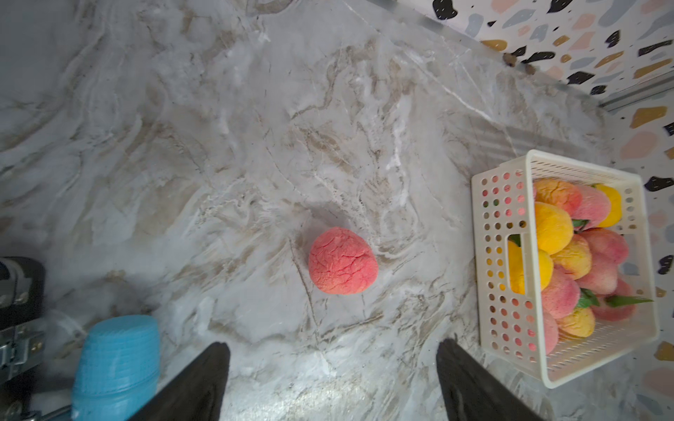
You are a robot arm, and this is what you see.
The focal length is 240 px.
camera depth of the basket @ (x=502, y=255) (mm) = 295
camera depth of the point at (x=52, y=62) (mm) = 178
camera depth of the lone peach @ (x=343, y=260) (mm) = 201
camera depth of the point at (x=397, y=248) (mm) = 289
